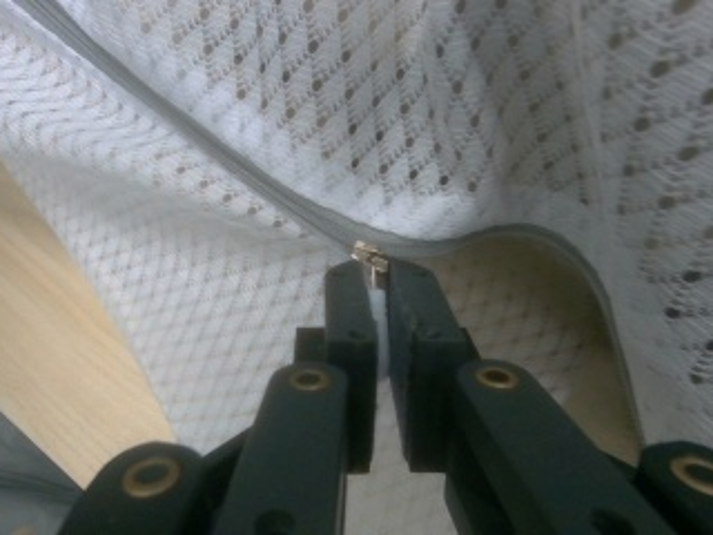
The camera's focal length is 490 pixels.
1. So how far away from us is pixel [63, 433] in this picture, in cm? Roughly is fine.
17 centimetres.
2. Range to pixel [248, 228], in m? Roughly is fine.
0.14 metres.
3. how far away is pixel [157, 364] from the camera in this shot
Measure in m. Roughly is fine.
0.17 metres.
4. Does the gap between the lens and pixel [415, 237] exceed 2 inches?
Yes.
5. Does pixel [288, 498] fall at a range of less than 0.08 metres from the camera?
Yes.
